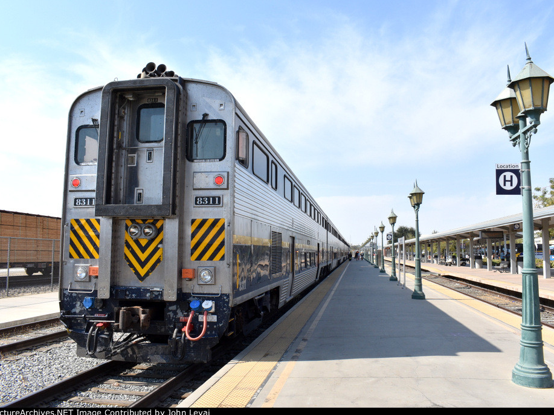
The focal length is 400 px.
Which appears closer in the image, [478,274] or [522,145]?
[522,145]

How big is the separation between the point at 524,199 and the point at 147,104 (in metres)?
5.48

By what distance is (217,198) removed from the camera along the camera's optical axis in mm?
5709

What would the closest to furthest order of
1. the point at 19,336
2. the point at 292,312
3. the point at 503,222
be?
1. the point at 19,336
2. the point at 292,312
3. the point at 503,222

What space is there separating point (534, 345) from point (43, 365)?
6921mm

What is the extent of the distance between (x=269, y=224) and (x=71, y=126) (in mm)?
3802

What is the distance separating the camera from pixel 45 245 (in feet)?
70.5

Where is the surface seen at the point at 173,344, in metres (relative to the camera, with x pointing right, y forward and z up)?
(-1.35, 5.29, -1.80)

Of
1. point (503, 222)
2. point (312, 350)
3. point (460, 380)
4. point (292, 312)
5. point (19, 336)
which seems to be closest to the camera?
point (460, 380)

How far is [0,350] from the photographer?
677cm

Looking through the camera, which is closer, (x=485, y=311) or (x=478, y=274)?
(x=485, y=311)

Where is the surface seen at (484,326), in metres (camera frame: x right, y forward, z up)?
(4.53, 8.60, -2.59)

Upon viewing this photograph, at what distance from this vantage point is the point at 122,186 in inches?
231

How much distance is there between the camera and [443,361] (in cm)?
588

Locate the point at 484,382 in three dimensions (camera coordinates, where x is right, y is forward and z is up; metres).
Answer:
(2.59, 4.93, -2.19)

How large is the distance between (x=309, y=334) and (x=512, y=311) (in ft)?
23.5

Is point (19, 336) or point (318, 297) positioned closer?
point (19, 336)

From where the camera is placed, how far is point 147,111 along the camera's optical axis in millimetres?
6080

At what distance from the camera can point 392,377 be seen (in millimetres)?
5149

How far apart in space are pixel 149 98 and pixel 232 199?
2009mm

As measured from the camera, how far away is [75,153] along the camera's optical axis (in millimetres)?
6236

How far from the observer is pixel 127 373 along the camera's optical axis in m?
5.86

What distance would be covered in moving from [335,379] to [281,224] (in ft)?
15.5
